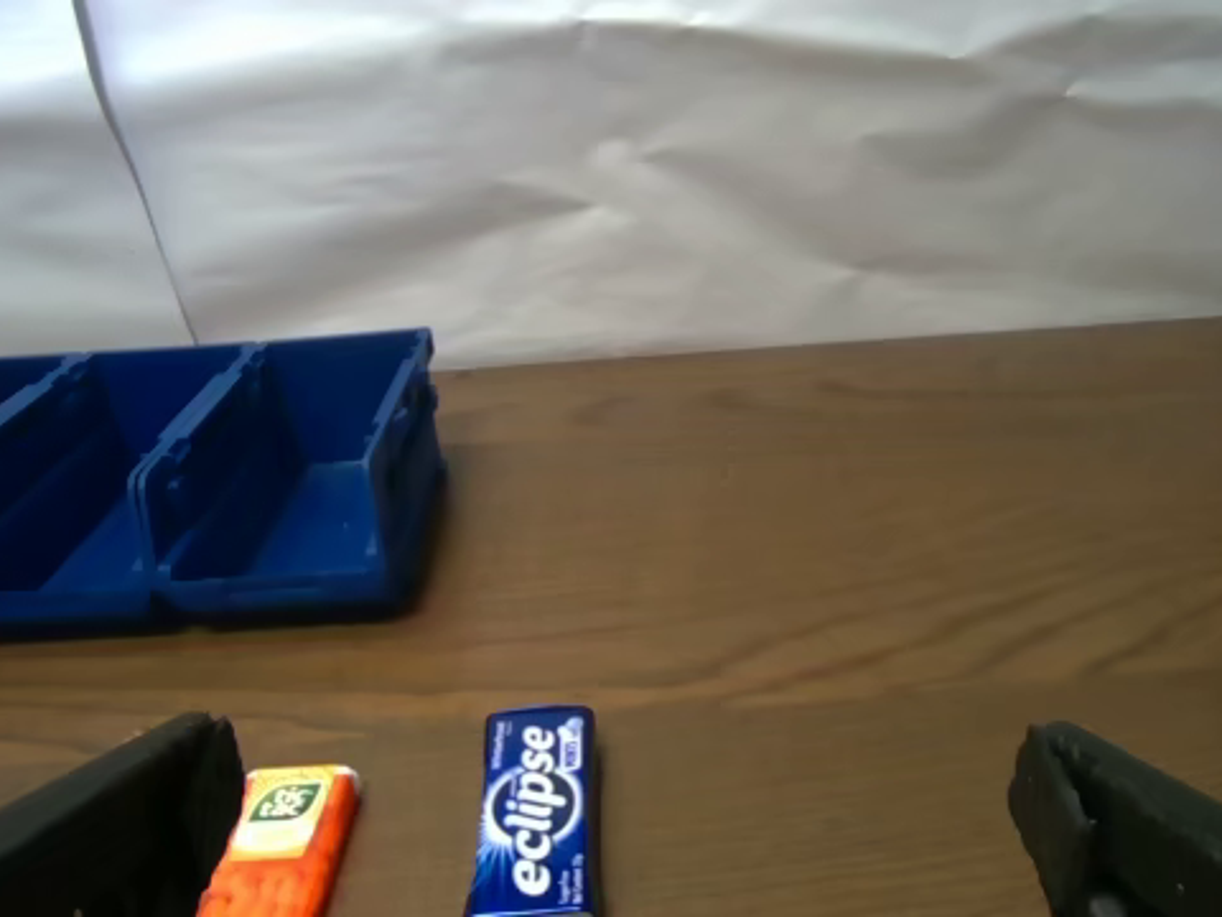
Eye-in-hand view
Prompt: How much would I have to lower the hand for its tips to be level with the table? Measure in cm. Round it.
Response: 17 centimetres

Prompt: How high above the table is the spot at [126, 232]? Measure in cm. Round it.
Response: 12 centimetres

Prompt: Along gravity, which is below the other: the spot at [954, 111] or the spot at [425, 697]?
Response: The spot at [425, 697]

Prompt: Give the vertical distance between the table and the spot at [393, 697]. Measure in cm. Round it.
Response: 0 centimetres

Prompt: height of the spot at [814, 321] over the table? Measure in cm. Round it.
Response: 2 centimetres

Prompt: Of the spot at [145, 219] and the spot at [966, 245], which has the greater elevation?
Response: The spot at [145, 219]

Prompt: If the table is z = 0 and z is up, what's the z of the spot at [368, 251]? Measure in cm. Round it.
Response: 10 centimetres

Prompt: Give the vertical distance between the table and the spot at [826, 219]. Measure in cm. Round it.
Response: 10 centimetres

